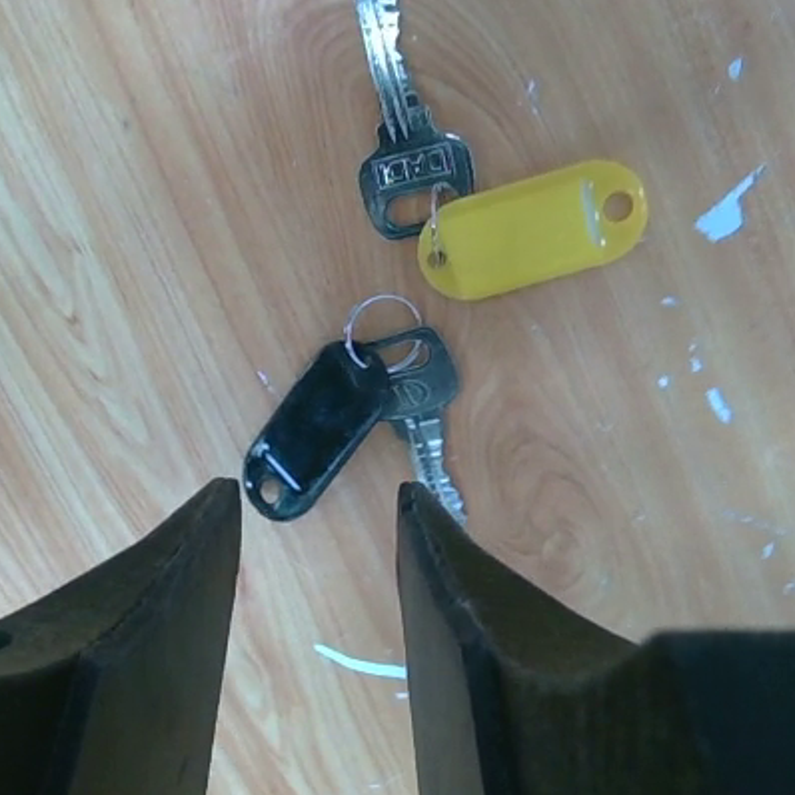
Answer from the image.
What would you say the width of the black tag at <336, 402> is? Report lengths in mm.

21 millimetres.

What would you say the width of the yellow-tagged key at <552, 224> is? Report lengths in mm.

21 millimetres.

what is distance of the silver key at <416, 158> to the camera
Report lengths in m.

0.166 metres.

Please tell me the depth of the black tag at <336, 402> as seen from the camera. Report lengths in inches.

7.1 inches.

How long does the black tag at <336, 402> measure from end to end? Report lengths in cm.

4.8 centimetres.

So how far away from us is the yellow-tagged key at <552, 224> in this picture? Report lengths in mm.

164 millimetres.

